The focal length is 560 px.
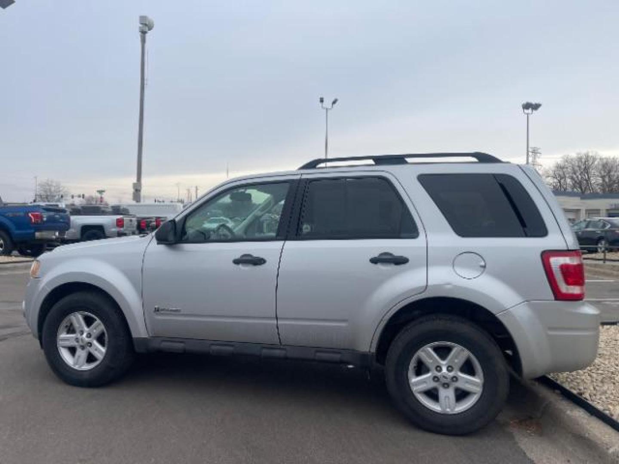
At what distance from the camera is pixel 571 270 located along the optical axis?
3893 millimetres

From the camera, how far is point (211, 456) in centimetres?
368

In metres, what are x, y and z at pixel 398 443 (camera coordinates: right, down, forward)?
(0.62, 1.48, 3.94)

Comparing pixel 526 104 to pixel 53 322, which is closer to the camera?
pixel 53 322

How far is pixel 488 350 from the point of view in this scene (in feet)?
13.0

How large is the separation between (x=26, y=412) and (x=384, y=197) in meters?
3.26

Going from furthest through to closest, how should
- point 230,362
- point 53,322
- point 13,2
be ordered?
point 13,2
point 230,362
point 53,322

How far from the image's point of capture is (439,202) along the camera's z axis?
4.28m

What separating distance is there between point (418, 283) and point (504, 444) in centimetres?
126

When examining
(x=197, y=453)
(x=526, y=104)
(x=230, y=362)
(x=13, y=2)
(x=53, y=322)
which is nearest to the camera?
(x=197, y=453)

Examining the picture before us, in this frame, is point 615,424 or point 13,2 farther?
point 13,2

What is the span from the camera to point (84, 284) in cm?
501

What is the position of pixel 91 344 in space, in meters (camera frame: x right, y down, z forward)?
(-1.91, 0.98, 4.94)

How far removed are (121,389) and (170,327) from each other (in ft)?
2.59

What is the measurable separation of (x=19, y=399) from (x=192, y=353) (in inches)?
57.6

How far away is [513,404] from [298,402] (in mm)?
1805

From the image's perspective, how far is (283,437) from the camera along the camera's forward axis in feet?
13.2

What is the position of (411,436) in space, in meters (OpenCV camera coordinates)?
(0.73, 1.47, 4.07)

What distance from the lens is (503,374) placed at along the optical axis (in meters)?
3.95

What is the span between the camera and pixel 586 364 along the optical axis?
3975 mm

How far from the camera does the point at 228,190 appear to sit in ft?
16.0

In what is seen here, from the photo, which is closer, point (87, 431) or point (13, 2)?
point (87, 431)

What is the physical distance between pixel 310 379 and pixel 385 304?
166 cm
